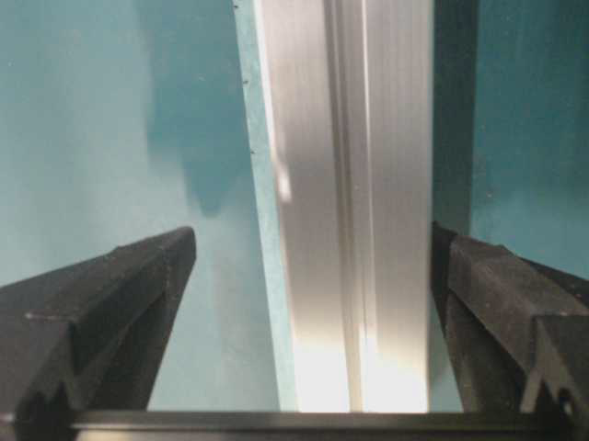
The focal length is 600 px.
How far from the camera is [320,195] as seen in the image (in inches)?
4.68

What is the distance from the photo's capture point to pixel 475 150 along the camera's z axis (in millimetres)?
163

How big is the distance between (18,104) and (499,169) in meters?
0.130

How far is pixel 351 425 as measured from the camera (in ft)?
0.248

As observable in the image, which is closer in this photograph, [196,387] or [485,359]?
[485,359]

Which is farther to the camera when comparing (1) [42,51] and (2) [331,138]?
(1) [42,51]

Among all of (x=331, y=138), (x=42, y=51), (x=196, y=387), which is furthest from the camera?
(x=196, y=387)

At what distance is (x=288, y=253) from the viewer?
12.5 cm

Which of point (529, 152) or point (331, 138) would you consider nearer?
point (331, 138)

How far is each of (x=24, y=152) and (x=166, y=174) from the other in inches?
1.51

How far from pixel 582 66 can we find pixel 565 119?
0.046 ft

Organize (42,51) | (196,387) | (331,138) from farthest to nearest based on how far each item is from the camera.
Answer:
(196,387), (42,51), (331,138)

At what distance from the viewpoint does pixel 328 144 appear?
0.114 metres

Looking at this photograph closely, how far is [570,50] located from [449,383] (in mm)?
109

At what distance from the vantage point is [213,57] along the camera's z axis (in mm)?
155

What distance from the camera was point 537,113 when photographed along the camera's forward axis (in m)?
0.158

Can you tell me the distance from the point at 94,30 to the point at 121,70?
11 mm

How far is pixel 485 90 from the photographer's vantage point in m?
0.156

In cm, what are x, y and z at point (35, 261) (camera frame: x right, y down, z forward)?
(-7.6, 1.0, 17.8)

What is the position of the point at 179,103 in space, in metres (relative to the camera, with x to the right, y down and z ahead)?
(-0.030, -0.034, 0.161)

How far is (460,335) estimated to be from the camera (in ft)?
0.441

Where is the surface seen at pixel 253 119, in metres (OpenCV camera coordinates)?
(-0.010, -0.029, 0.162)
